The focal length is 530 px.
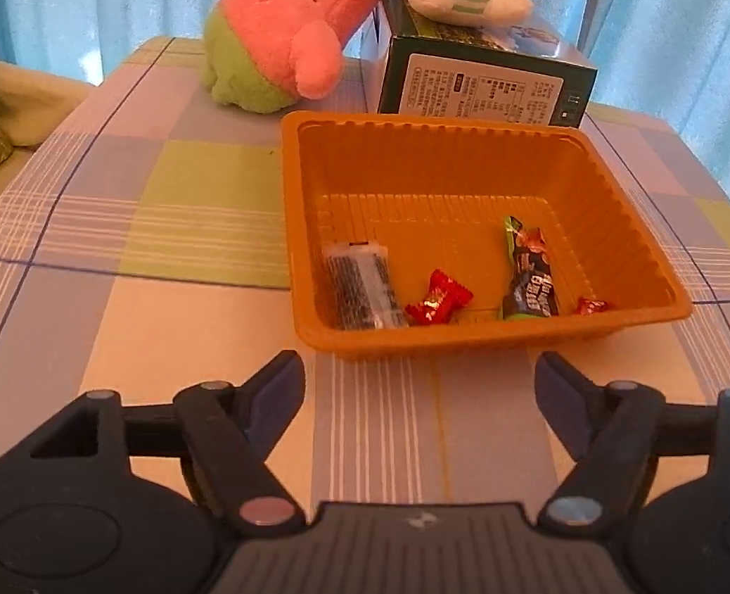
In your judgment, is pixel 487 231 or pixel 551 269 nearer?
pixel 551 269

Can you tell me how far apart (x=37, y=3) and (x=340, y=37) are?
87.1 centimetres

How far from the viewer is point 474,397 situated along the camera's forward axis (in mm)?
325

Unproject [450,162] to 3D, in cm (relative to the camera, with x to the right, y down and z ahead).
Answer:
(7.0, -11.1, 42.3)

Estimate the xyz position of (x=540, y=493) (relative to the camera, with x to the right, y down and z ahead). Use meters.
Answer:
(0.100, 0.118, 0.283)

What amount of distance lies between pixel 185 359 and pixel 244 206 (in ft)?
0.49

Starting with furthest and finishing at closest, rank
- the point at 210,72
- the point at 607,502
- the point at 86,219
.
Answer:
the point at 210,72, the point at 86,219, the point at 607,502

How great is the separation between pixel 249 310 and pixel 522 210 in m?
0.26

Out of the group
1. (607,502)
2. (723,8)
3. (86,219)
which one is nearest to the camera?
(607,502)

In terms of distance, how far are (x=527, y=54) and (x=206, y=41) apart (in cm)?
31.9

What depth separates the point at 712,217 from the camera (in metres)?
0.51

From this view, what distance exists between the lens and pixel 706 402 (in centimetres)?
33.6

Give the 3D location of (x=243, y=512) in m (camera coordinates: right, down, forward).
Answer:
(-0.017, 0.029, 0.065)

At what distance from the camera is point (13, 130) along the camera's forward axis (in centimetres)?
89.3

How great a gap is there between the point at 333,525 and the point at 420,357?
28.2 centimetres

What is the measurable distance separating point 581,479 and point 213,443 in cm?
5.6

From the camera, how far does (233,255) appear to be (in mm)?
376

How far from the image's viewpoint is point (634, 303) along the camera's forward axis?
0.36 m

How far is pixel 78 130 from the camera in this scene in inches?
17.55

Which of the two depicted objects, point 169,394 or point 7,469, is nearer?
point 7,469

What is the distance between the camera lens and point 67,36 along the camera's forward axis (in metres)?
0.91

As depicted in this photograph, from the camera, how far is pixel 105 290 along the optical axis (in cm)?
33.5

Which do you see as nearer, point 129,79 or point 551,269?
point 551,269
